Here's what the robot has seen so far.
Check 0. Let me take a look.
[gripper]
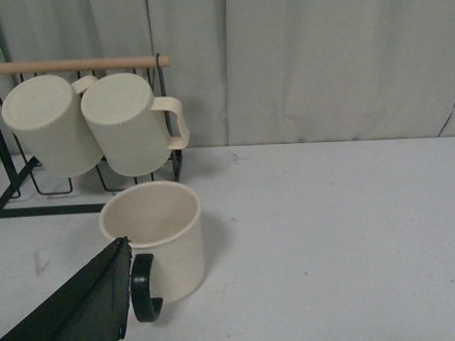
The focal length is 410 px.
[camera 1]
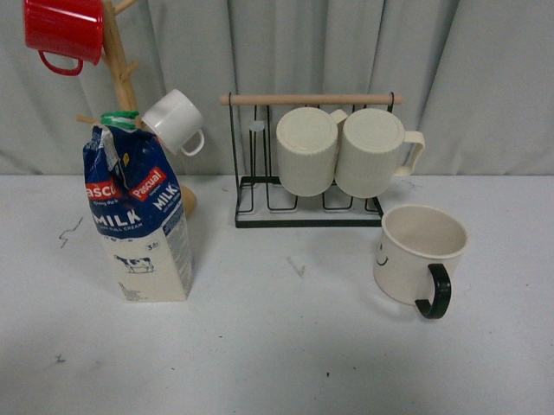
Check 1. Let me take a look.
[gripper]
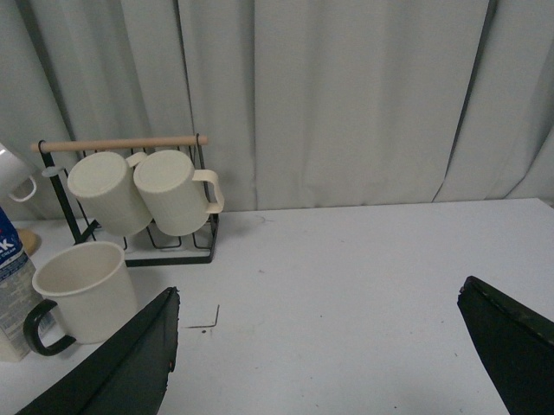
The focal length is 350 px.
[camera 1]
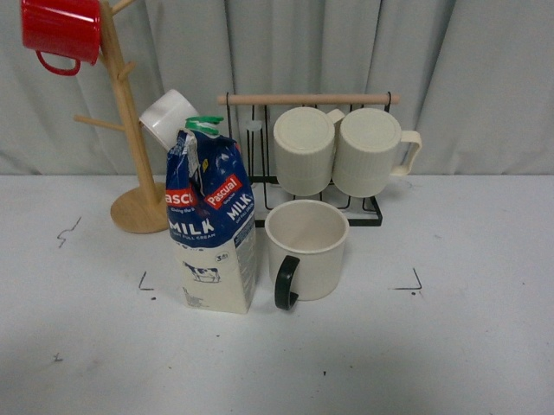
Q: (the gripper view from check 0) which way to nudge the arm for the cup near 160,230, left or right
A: For the cup near 160,230, it's left.
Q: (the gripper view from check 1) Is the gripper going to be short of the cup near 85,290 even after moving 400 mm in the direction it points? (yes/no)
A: no
